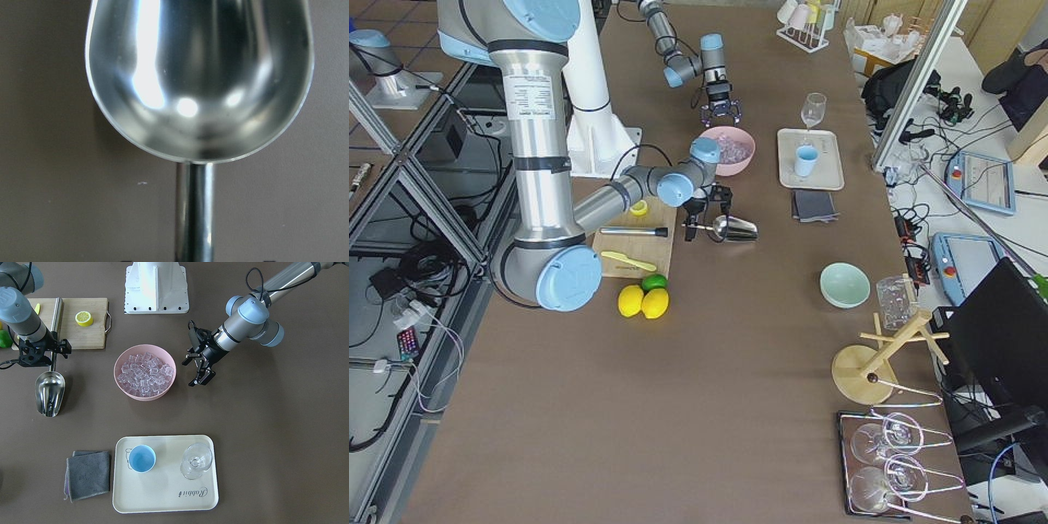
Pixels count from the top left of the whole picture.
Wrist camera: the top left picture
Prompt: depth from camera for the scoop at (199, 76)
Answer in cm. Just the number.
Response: 13.9

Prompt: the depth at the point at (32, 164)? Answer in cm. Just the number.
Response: 15.3

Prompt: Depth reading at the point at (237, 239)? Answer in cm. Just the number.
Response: 16.6

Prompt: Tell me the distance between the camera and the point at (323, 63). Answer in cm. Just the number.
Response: 15.0

